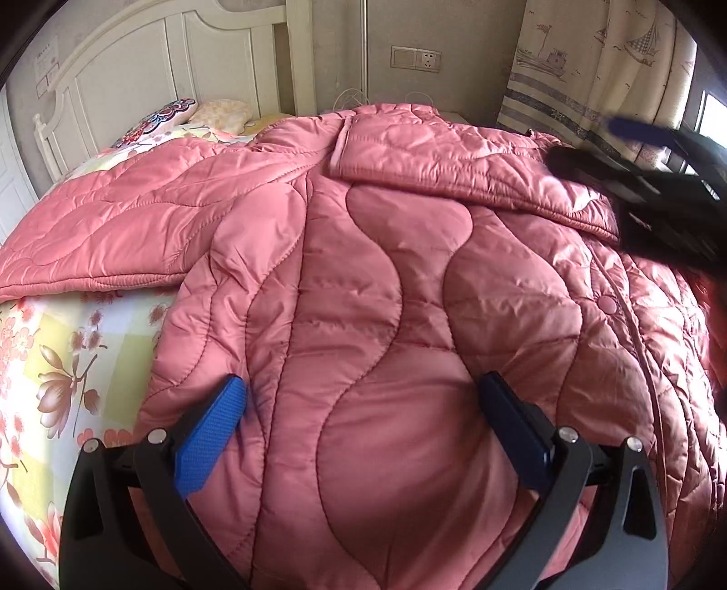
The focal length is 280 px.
Calculate the distance from pixel <463, 319> to the large pink quilted coat at <373, 291>. -> Roughly 1.6 in.
Calculate the distance from pixel <437, 257> to pixel <250, 358>. -> Roughly 3.9 in.
What distance is there between pixel <187, 434> and pixel <146, 236>? -> Roughly 5.3 in.
Need depth of the large pink quilted coat at <373, 291> from the camera. -> Roughly 4.7 in.
i need the depth for pixel <463, 319> -> Roughly 4.4 in.
Less than 2.1 in from the camera: is that where pixel <146, 236> is? Answer yes or no. -> No.
Seen from the camera, which is farther off, pixel <250, 358> or pixel <187, 434>? -> Pixel <250, 358>.
What's the z-distance of pixel <437, 257> from the camera? -> Roughly 5.3 in.
